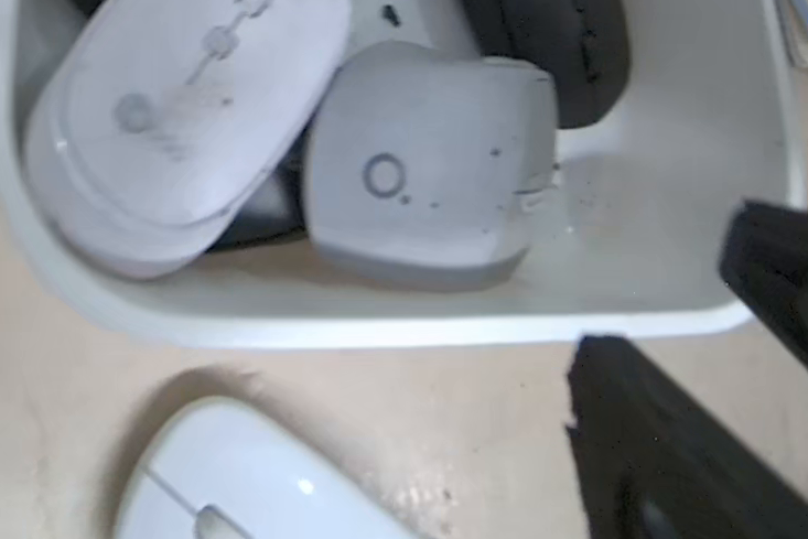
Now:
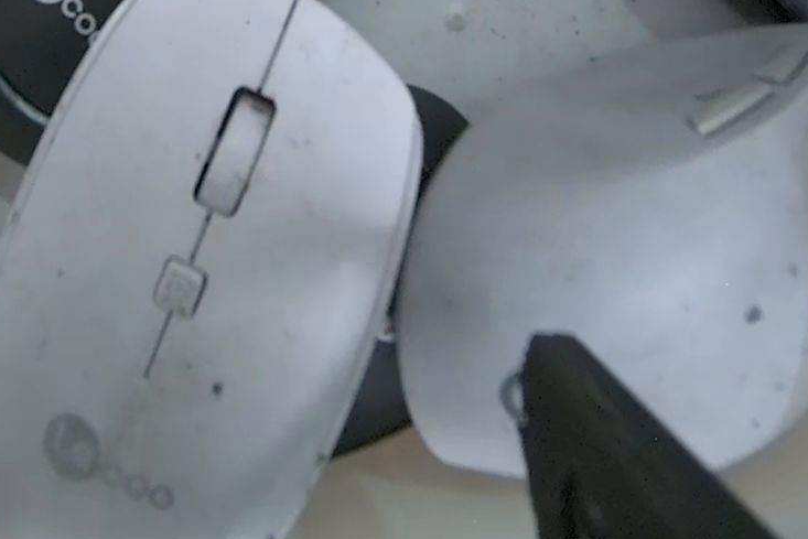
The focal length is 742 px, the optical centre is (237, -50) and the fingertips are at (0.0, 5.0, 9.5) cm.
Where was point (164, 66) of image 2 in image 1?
out of view
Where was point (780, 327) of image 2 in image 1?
[506, 167]
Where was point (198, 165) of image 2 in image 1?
out of view
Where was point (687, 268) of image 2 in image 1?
[469, 113]
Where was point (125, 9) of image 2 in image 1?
out of view
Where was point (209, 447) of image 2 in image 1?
[213, 133]
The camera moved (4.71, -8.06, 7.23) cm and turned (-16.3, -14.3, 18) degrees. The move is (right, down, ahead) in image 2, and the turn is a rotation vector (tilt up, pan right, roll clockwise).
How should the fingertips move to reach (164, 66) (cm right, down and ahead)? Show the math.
Same point in image 1: out of view, so can't triangulate
Estimated depth ≈ 11.4 cm
Right of the camera = (x - centre x) · depth / focal length = (164 - 237) · 11.4 / 742 = -1.1 cm
Down from the camera = (y - centre y) · depth / focal length = (66 - (-50)) · 11.4 / 742 = 1.8 cm
From the fingertips = (right, down, depth) - fingertips = (-1.1, 1.8, 11.4) - (0.0, 5.0, 9.5) = (-1.1, -3.2, 1.9) cm
Between the fingers? no
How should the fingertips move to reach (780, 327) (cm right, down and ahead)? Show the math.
Same point in image 1: (506, 167)
Lens distortion: small
Corrected for the turn = (506, 167) rotated by (16.3, 14.3, -18) degrees = (757, -167)
Disparity in y = -167 - 327 = -494 px
Pixels from centre = -167 - (-50) = -117 px
Depth = (focal length · move down - pixels from centre · move ahead) / disparity = (742 · (-8.06) - (-117) · 7.23) / (-494) = (-5980.52 - (-845.91)) / (-494) = -5134.61 / (-494) = 10.4 cm
Right of the camera ≈ 7.7 cm
Down from the camera ≈ 5.0 cm
From the fingertips = (right, down, depth) - fingertips = (7.7, 5.0, 10.4) - (0.0, 5.0, 9.5) = (7.7, 0.0, 0.9) cm
Between the fingers? no
